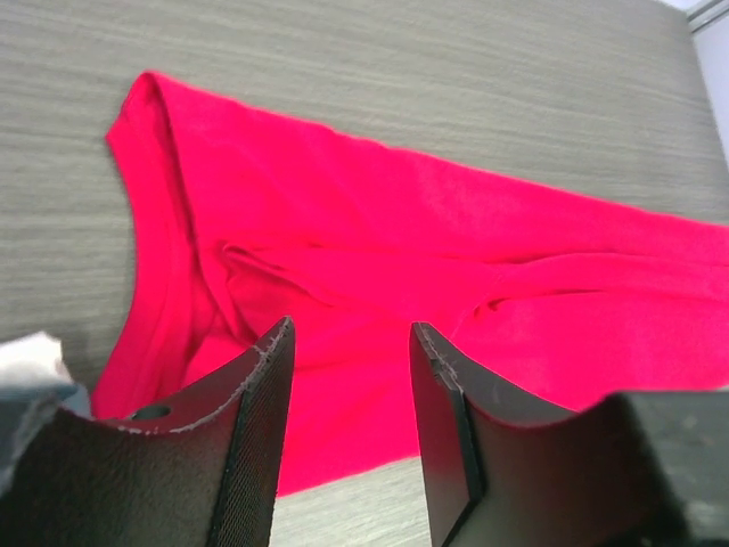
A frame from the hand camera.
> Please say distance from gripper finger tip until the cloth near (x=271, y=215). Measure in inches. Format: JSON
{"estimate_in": 5.1}
